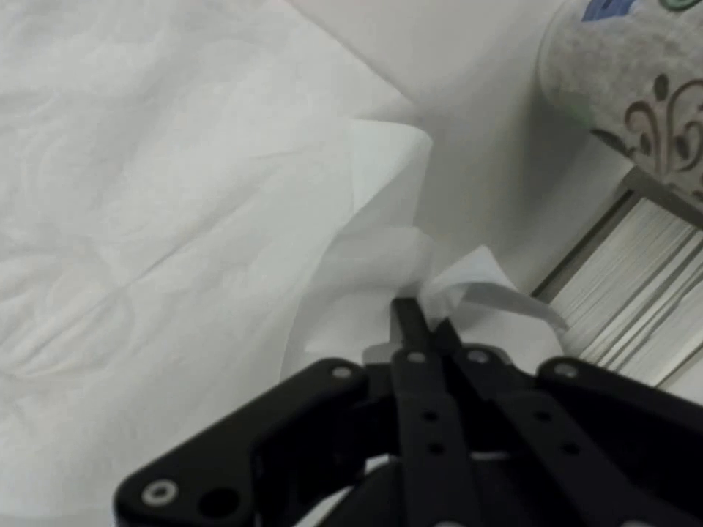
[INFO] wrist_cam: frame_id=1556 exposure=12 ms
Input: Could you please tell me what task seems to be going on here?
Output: The gripper seems to be handling a thin, white, paper-like sheet.
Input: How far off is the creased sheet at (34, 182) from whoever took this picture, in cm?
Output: 19.7 cm
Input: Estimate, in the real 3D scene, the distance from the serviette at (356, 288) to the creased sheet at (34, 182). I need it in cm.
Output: 12.8 cm
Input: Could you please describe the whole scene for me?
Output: A black gripper reaches in from the bottom of the view and its tips meet a curled piece of thin white material. A large creased white sheet spreads across the left side of a pale surface. On the right are a whitish roll with a brown swirl design and a stack of thin white layers with a grey edge.
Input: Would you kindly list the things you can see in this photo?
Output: I can see a black gripper, thin white sheets, a roll with a brown swirl pattern, and a stack of white layers inside a grey edge.
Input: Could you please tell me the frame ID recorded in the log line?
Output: The frame ID is 1556.
